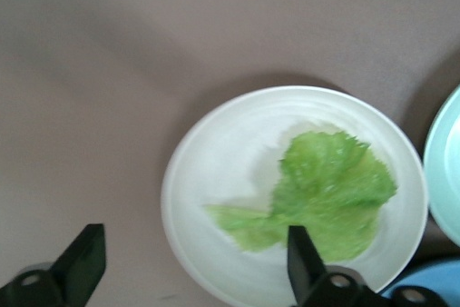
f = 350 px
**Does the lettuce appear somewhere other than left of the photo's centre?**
yes

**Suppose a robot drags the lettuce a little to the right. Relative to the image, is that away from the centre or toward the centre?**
away from the centre

